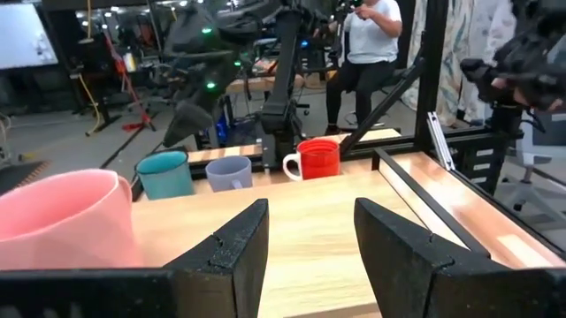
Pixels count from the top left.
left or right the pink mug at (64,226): left
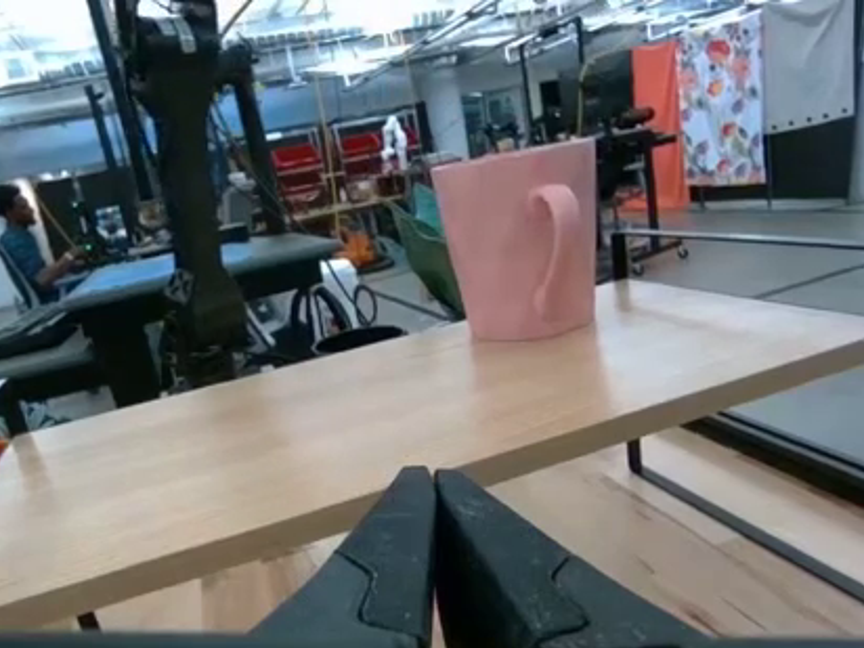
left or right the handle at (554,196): right
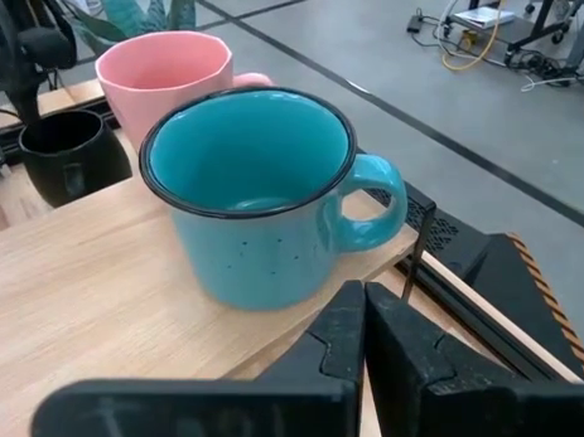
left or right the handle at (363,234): right
